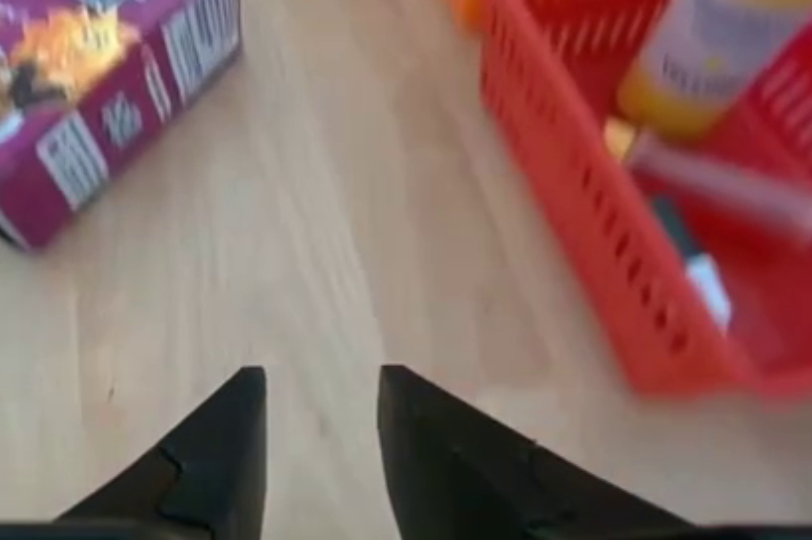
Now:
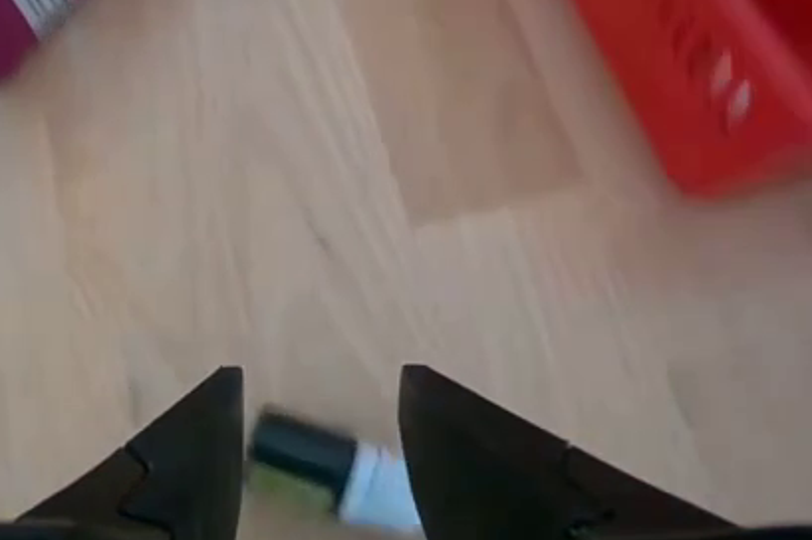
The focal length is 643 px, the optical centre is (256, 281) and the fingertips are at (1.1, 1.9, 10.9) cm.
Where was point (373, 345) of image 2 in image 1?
[364, 525]
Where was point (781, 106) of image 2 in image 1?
[706, 342]
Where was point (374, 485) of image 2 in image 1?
out of view
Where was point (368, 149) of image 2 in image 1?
[365, 340]
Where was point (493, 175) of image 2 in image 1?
[473, 363]
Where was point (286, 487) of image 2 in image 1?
out of view
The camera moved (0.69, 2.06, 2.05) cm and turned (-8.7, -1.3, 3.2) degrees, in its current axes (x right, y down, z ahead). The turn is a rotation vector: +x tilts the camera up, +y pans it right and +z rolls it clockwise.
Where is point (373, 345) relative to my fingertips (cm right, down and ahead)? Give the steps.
Same point in image 1: (364, 525)
Lens distortion: small
With the camera's turn undone = (364, 525) rotated by (8.7, 1.3, -3.2) degrees = (384, 413)
Disparity in y = 413 - 345 = 68 px
Pixels from centre = 413 - 281 = 132 px
Depth = (focal length * move down - pixels from centre * move ahead) / disparity = (643 * 2.06 - 132 * 2.05) / 68 = (1324.58 - 270.6) / 68 = 1053.98 / 68 = 15.5 cm
Right of the camera = (x - centre x) * depth / focal length = (373 - 256) * 15.5 / 643 = 2.8 cm
Down from the camera = (y - centre y) * depth / focal length = (345 - 281) * 15.5 / 643 = 1.5 cm
Offset = (right, down, depth) - fingertips = (2.8, 1.5, 15.5) - (1.1, 1.9, 10.9) = (1.7, -0.4, 4.6) cm
Is that point where the fingertips would close? no
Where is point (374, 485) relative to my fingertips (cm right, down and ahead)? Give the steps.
Same point in image 1: out of view, so can't triangulate
Depth by eye: about 13.7 cm
Right of the camera = (x - centre x) * depth / focal length = (374 - 256) * 13.7 / 643 = 2.5 cm
Down from the camera = (y - centre y) * depth / focal length = (485 - 281) * 13.7 / 643 = 4.3 cm
Offset = (right, down, depth) - fingertips = (2.5, 4.3, 13.7) - (1.1, 1.9, 10.9) = (1.4, 2.4, 2.8) cm
Is that point where the fingertips would close? no
